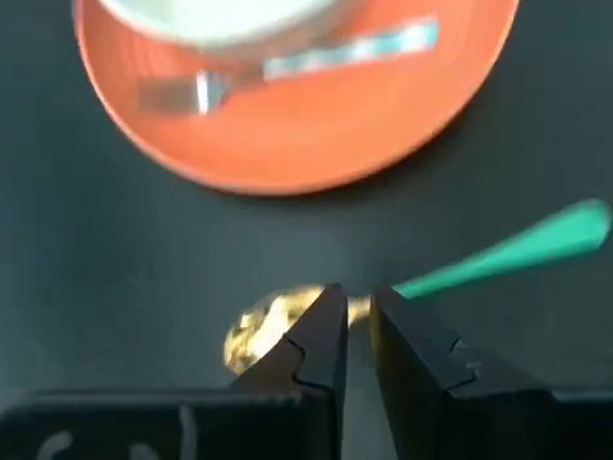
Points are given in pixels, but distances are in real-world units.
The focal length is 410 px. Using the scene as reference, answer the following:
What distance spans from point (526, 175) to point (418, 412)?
0.183 meters

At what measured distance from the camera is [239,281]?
0.233m

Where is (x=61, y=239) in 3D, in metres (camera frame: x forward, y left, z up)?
(0.258, 0.150, -0.006)

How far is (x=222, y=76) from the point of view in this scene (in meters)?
0.248

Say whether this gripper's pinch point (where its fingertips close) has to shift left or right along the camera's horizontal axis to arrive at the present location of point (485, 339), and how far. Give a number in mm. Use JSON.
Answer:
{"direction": "right", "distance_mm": 76}

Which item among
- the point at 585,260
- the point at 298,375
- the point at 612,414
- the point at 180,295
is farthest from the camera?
the point at 180,295

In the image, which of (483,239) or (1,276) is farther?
(1,276)

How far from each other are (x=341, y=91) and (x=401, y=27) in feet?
0.159

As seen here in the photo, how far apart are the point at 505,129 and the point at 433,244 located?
2.90 inches

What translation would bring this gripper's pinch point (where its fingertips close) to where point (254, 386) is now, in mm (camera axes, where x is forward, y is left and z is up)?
(-50, 22, -2)

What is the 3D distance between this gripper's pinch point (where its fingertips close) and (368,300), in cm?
11.2

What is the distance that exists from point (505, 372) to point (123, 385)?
0.754ft

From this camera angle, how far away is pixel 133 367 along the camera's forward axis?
0.236 m

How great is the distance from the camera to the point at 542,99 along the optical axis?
218 millimetres

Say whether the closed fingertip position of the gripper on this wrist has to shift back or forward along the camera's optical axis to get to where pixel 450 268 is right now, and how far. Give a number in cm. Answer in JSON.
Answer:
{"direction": "forward", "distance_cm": 10.2}

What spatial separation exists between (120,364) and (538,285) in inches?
9.08

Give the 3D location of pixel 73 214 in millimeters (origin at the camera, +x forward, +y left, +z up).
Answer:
(259, 143, 10)

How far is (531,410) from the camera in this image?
0.123 feet

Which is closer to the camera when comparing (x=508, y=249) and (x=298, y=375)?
(x=298, y=375)

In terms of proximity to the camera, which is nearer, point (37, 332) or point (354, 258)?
point (354, 258)

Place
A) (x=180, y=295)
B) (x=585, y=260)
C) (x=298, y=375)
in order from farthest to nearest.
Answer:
(x=180, y=295), (x=585, y=260), (x=298, y=375)

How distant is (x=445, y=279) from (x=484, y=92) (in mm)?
106

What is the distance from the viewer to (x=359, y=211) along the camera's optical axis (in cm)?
22.7

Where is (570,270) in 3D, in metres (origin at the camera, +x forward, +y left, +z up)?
(0.201, -0.133, -0.020)

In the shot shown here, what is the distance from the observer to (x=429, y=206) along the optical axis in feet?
0.722

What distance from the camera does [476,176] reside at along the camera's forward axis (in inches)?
8.57

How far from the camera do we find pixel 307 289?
22.1 centimetres
